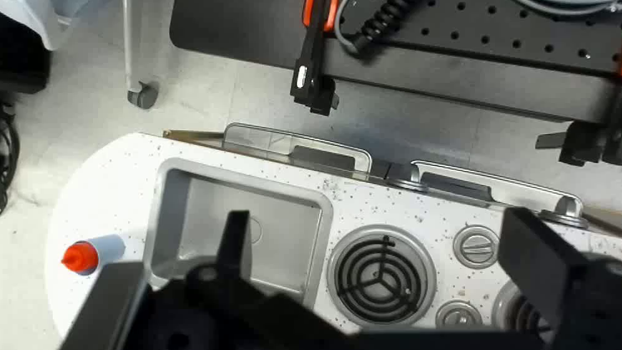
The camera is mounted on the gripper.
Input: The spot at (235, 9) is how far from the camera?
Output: Roughly 45.0 centimetres
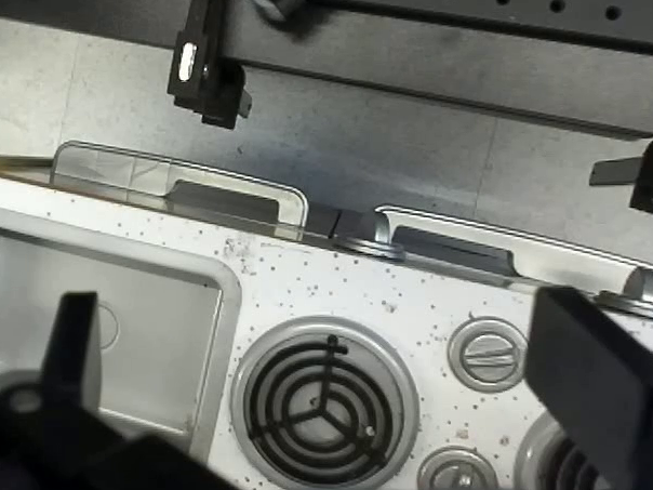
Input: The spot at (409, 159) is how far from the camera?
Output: Roughly 111.6 centimetres
